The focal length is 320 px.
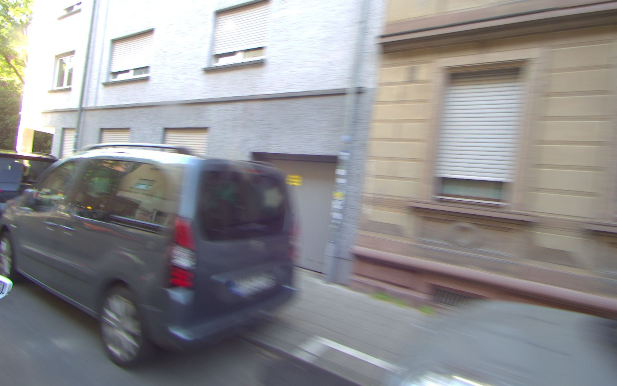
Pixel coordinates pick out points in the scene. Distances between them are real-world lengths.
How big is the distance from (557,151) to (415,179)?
5.87 ft

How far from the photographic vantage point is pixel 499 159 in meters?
4.55

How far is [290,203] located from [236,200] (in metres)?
0.84

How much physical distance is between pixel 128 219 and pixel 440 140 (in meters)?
4.28

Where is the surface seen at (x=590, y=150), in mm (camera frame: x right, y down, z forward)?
(3448, -606, 3897)

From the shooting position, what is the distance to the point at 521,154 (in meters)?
4.27

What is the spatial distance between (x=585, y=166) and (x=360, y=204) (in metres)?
2.96

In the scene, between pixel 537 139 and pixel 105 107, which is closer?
pixel 537 139

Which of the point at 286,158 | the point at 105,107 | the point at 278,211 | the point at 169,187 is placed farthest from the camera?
the point at 105,107

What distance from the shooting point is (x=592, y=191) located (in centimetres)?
388

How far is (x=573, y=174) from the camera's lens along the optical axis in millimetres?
3976

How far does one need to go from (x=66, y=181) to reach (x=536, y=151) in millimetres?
5616

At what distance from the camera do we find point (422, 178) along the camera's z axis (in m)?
4.88

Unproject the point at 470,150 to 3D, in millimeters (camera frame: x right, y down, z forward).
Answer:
(2396, -744, 4740)

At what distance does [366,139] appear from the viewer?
538 centimetres

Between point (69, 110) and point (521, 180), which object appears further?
point (69, 110)

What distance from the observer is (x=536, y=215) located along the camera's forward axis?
4035mm

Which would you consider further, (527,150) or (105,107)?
(105,107)

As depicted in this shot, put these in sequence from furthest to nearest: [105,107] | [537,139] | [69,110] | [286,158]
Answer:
1. [69,110]
2. [105,107]
3. [286,158]
4. [537,139]

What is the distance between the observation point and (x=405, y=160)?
506cm

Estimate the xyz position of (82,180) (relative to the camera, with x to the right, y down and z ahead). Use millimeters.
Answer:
(-2199, -200, 3069)

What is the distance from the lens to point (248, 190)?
2.88 meters

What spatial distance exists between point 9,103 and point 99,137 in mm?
26879
